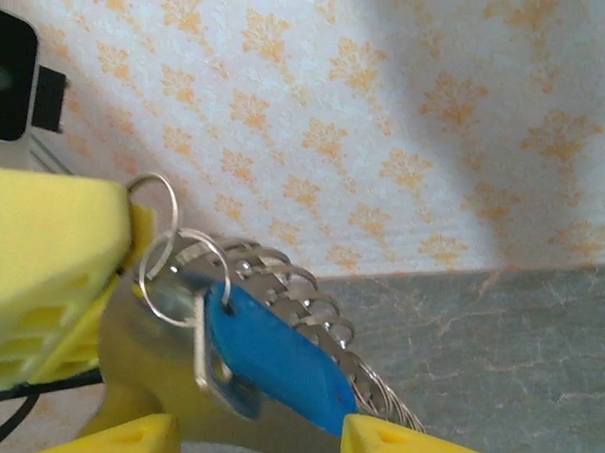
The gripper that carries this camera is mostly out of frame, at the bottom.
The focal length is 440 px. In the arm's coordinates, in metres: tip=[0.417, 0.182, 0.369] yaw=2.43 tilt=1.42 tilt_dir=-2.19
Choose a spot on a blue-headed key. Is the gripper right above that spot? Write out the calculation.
Blue-headed key: at (260, 348)
Going straight down, the gripper lands at: (262, 434)
Error right in the image ≈ 0.010 m
Error up in the image ≈ 0.006 m
Image right, in the arm's axes = (cos(yaw), sin(yaw)) = (cos(2.43), sin(2.43)) = (-0.757, 0.653)
Image up, in the arm's axes = (-sin(yaw), cos(yaw)) = (-0.653, -0.757)
Move = error right × image right + error up × image up = 0.010 × (-0.757, 0.653) + 0.006 × (-0.653, -0.757) = (-0.011, 0.002) m
Goal = tip + move = (0.417, 0.182) + (-0.011, 0.002) = (0.406, 0.184) m
Length of the move = √((-0.011)² + 0.002²) = 0.011 m
Lined up (within 0.02 m)? 0.011 < 0.02, so yes
